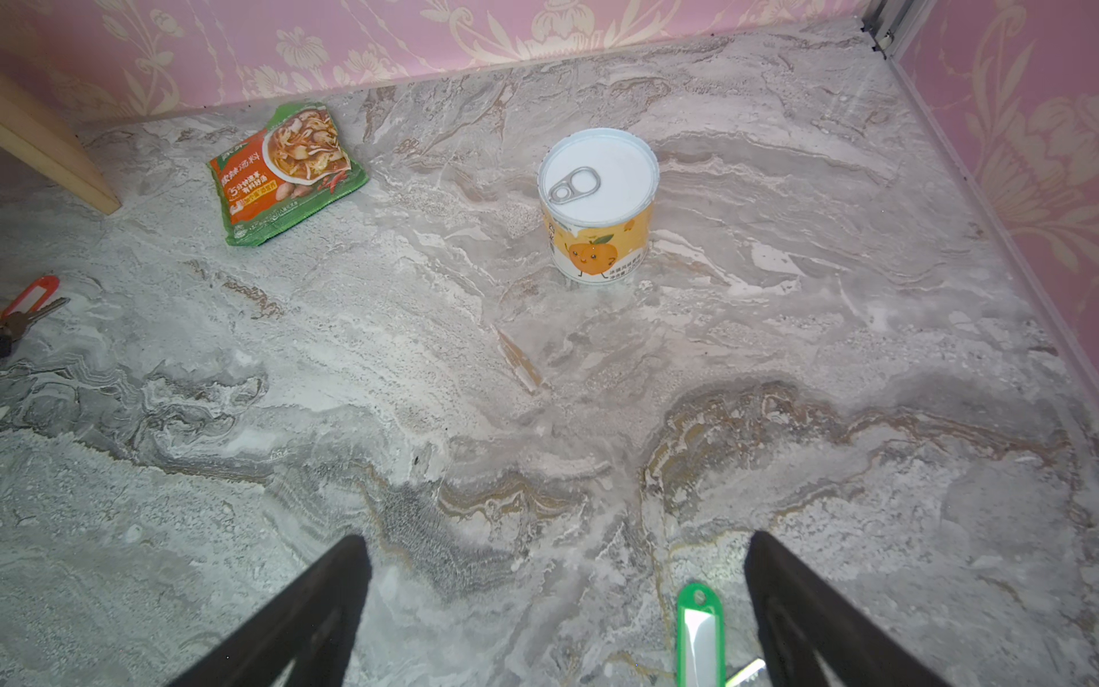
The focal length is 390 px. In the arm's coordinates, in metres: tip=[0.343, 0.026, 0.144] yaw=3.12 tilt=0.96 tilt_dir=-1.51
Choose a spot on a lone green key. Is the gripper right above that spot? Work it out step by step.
Lone green key: pixel (702, 636)
Spot straight below the gripper: (577, 553)
Offset right in the picture ≈ 0.061 m
Offset up in the picture ≈ -0.035 m
Picture right, in the arm's axes = (cos(yaw), sin(yaw)) = (cos(3.12), sin(3.12)) = (-1.000, 0.022)
Picture up, in the arm's axes = (-sin(yaw), cos(yaw)) = (-0.022, -1.000)
Move = offset right × picture right + offset up × picture up = 0.061 × (-1.000, 0.022) + (-0.035) × (-0.022, -1.000) = (-0.060, 0.036) m
Goal = tip + move = (0.343, 0.026) + (-0.060, 0.036) = (0.283, 0.062) m
Distance to move = √((-0.060)² + 0.036²) = 0.070 m
Lined up (within 0.02 m)? 0.070 ≥ 0.02, so no
